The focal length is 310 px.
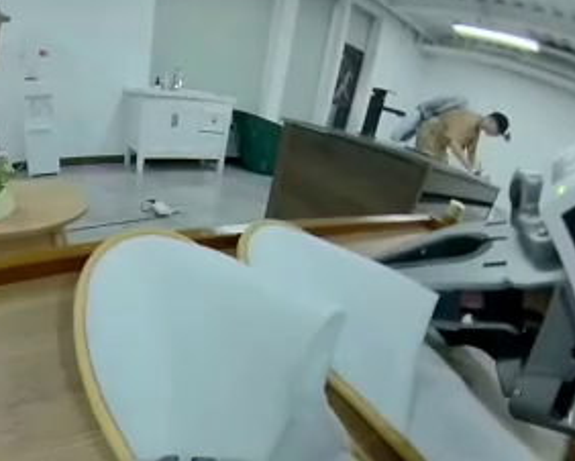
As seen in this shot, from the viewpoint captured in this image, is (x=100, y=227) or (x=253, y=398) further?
(x=100, y=227)

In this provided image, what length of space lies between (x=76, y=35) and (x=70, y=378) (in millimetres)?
3351

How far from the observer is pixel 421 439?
14.0cm

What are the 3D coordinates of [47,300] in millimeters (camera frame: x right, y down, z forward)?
(-128, 33, 131)

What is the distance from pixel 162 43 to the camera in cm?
292.7

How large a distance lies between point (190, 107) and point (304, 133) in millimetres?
2381

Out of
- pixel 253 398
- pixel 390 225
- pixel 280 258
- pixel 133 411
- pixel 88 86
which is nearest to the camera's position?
pixel 133 411

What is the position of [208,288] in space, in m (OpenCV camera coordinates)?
(-0.038, 0.028, 0.150)

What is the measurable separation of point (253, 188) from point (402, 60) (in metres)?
4.08

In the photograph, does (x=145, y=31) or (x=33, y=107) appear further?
(x=145, y=31)

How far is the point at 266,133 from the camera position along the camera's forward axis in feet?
11.13

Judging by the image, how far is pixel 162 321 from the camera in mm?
131

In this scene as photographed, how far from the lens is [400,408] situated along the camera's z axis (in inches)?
5.77

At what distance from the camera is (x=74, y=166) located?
2.66 m

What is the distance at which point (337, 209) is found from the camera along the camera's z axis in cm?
88.6

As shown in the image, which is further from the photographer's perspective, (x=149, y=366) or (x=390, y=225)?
(x=390, y=225)

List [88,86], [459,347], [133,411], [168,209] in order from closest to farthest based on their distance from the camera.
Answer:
1. [133,411]
2. [459,347]
3. [168,209]
4. [88,86]

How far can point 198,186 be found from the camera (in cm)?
276.0

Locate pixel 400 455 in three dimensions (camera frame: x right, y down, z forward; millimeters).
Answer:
(62, 102, 128)

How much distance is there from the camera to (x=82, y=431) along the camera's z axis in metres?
0.08

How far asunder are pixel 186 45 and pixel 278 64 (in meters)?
1.18

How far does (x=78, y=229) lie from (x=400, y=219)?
1.73m

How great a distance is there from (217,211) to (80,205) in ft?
5.02
